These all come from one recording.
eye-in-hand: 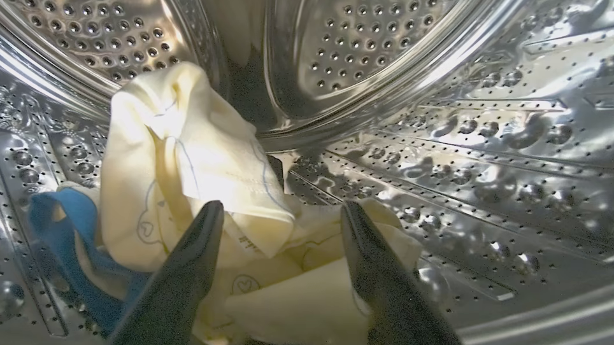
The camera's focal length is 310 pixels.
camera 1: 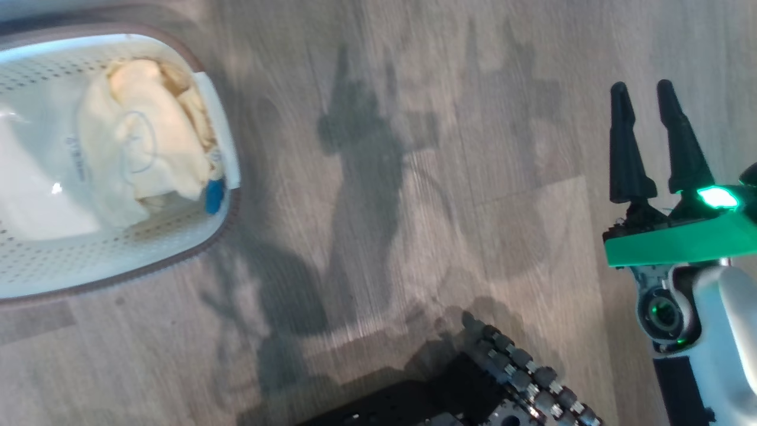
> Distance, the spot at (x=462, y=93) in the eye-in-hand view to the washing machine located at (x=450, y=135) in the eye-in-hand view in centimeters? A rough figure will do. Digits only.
3
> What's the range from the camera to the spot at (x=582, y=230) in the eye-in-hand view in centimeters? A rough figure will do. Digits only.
15
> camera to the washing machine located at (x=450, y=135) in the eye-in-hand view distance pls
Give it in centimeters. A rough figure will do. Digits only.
22
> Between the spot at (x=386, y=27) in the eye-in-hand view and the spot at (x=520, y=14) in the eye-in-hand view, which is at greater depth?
spot at (x=386, y=27) in the eye-in-hand view
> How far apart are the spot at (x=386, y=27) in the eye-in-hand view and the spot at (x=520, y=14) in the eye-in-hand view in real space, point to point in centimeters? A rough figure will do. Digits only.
9
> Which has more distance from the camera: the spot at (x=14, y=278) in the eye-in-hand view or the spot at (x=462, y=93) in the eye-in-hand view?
spot at (x=462, y=93) in the eye-in-hand view
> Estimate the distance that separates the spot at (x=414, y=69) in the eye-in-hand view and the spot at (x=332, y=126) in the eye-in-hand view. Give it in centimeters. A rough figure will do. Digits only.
8
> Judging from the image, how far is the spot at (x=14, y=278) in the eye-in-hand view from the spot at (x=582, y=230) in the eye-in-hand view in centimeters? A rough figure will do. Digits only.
29
